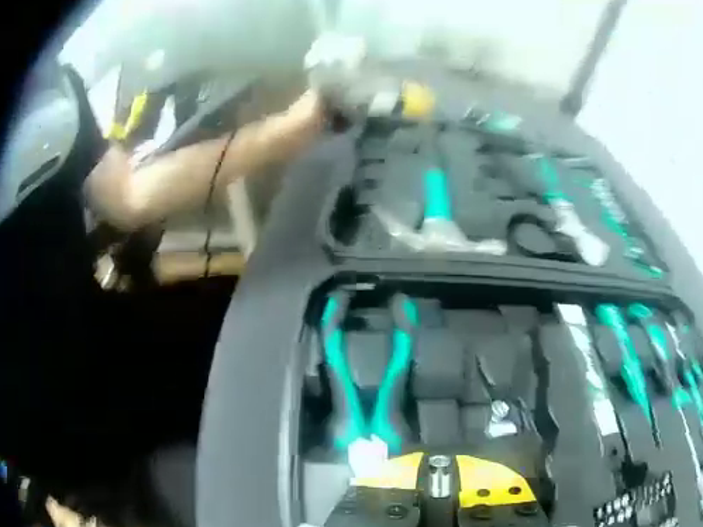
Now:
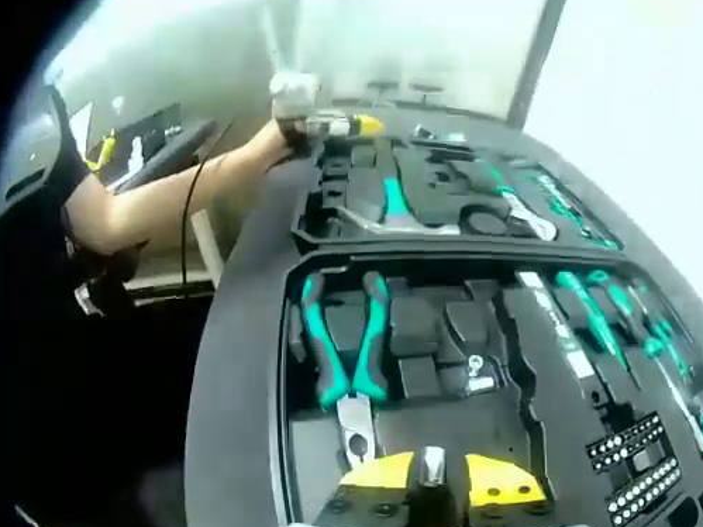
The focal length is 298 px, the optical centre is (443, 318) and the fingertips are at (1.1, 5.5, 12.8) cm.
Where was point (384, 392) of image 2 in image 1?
[401, 439]
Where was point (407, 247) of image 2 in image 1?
[443, 268]
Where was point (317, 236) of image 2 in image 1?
[346, 242]
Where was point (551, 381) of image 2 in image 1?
[573, 432]
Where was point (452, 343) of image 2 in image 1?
[479, 381]
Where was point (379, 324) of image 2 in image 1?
[403, 361]
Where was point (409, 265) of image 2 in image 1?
[443, 287]
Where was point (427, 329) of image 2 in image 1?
[453, 367]
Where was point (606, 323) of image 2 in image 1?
[640, 368]
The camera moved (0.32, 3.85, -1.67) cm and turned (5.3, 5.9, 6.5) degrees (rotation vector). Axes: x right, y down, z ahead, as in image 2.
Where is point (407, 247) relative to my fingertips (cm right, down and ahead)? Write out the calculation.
In image 1: (443, 268)
Lens distortion: small
With the camera's turn undone = (443, 268) rotated by (-5.3, -5.9, -6.5) degrees = (408, 298)
Parallax in y = 298 - 247 = 51 px
Pixels from centre = 298 - 318 = -20 px
Depth = (focal length · move down - pixels from centre · move ahead) / parallax = (298 · 3.85 - (-20) · (-1.67)) / 51 = (1147.3 - 33.4) / 51 = 1113.9 / 51 = 21.8 cm
Right of the camera ≈ -2.7 cm
Down from the camera ≈ -5.4 cm
From the fingertips = (right, down, depth) - fingertips = (-2.7, -5.4, 21.8) - (1.1, 5.5, 12.8) = (-3.8, -10.9, 9.0) cm
Between the fingers? no
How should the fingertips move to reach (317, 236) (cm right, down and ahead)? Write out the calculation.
In image 1: (346, 242)
Lens distortion: too large to triangulate
Depth by eye ≈ 25.2 cm
Right of the camera ≈ -11.7 cm
Down from the camera ≈ -7.7 cm
From the fingertips = (right, down, depth) - fingertips = (-11.7, -7.7, 25.2) - (1.1, 5.5, 12.8) = (-12.8, -13.2, 12.4) cm
Between the fingers? no
